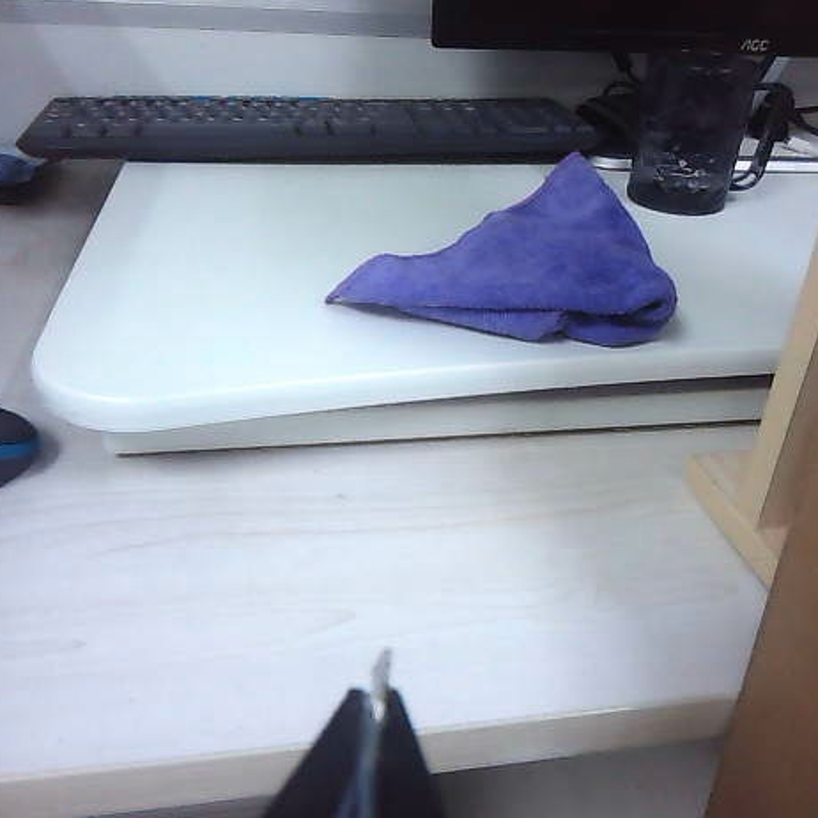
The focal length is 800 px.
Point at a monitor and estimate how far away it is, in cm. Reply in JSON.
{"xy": [742, 11], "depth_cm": 67.0}
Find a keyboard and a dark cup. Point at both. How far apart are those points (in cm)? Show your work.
Keyboard: at (128, 126), depth ≈ 63.4 cm
Dark cup: at (698, 92), depth ≈ 53.9 cm
Gap in the image plane ≈ 41.9 cm
Depth gap = 63.4 - 53.9 = 9.5 cm
Distance = sqrt(gap in the image plane^2 + depth gap^2) = sqrt(41.9^2 + 9.5^2) = 43.0 cm
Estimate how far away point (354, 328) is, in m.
0.40
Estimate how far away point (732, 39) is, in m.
0.68
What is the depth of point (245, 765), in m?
0.27
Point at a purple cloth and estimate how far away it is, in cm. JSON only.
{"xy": [553, 264], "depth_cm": 39.9}
